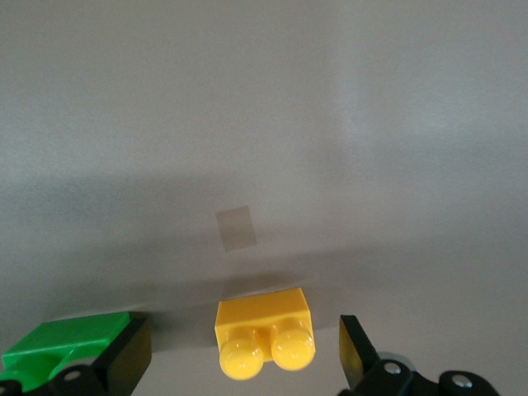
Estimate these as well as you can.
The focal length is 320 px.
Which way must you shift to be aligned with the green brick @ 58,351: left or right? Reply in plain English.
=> The side of the gripper that the green brick @ 58,351 is on is the left.
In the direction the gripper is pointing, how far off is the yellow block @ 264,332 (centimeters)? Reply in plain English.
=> The forward distance from the fingertips along the approach axis to the yellow block @ 264,332 is 4.4 centimeters.
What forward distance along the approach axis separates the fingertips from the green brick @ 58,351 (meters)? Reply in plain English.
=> The approach depth from the fingertips to the green brick @ 58,351 is about 0.034 meters.
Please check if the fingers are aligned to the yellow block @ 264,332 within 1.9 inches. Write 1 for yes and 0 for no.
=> 1
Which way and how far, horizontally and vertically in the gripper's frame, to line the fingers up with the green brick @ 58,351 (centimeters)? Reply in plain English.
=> The sideways and vertical offset from the gripper's axis to the green brick @ 58,351 is 12.2 centimeters left and 3.6 centimeters down.
